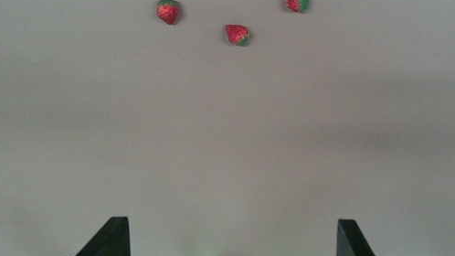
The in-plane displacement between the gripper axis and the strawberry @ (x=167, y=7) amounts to 12.3 cm to the left and 15.2 cm up.
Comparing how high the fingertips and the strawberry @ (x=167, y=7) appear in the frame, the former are lower.
